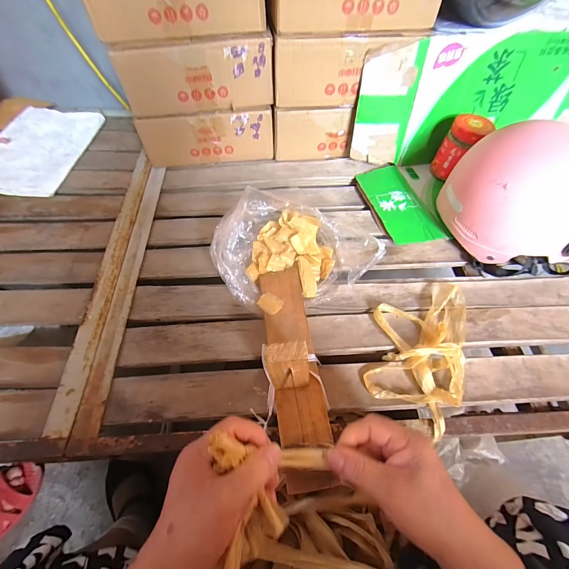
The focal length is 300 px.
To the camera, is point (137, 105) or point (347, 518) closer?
point (347, 518)

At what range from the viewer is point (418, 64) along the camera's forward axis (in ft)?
1.646

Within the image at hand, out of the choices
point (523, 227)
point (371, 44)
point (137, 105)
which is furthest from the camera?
point (137, 105)

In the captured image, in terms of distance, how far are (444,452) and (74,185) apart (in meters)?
0.958

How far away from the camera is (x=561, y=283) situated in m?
0.477

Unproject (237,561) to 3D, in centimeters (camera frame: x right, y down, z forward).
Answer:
(-3.5, 20.5, 22.1)

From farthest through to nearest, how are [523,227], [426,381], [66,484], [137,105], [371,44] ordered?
1. [66,484]
2. [137,105]
3. [371,44]
4. [523,227]
5. [426,381]

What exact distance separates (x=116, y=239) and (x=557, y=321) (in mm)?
726

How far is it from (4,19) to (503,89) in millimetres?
1122

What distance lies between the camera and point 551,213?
0.421 meters

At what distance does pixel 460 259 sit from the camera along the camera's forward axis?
1.651ft

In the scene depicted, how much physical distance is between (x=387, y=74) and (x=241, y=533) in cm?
65.9

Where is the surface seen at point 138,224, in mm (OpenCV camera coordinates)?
(-274, -112, 561)

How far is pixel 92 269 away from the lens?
499 millimetres

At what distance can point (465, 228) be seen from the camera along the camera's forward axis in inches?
18.68

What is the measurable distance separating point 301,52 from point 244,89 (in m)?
0.117

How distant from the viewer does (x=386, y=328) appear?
414 mm

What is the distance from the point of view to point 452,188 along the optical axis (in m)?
0.491

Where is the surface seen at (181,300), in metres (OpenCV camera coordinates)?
(-0.161, 0.026, 0.467)

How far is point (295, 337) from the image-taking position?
399 millimetres

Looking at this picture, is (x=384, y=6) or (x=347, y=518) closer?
(x=347, y=518)

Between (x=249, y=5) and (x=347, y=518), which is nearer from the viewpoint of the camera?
(x=347, y=518)

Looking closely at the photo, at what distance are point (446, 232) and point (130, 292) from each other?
542mm
